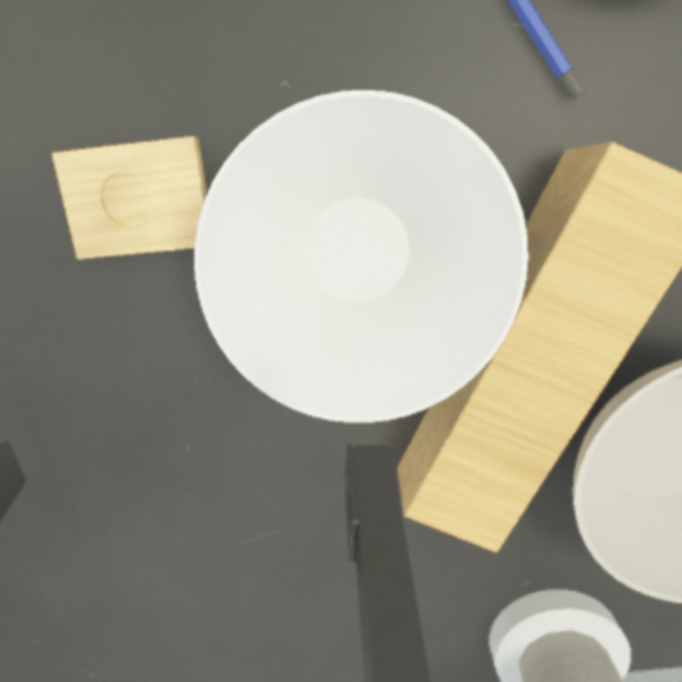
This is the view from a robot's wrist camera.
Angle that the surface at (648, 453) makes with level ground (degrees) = 0°
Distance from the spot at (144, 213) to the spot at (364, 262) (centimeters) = 13 centimetres
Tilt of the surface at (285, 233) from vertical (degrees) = 32°
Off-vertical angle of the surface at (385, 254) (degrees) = 90°
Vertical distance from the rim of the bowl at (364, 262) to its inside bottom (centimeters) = 7 centimetres
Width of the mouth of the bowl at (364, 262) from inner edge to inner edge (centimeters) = 14 centimetres
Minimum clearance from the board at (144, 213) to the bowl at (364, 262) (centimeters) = 4 centimetres
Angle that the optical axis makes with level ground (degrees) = 73°
